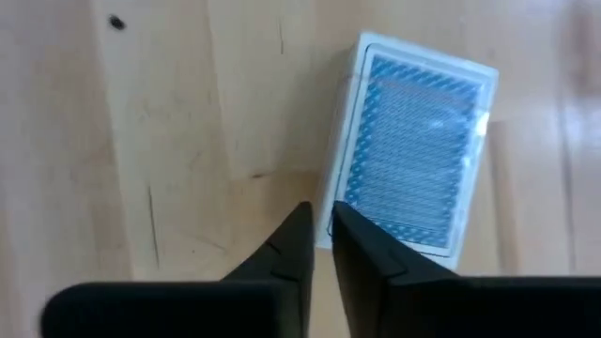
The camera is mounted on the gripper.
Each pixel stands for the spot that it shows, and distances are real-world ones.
[INFO] pixel <327, 174>–pixel <574, 211> distance: 14.8 cm.
[INFO] camera range to pixel <295, 145>: 14.2 cm.
[INFO] estimated depth of pixel <574, 211>: 16.7 cm.
[INFO] how much farther pixel <161, 207> is than pixel <278, 254>: 6.6 cm.
[INFO] viewer distance to pixel <192, 163>: 13.5 cm.
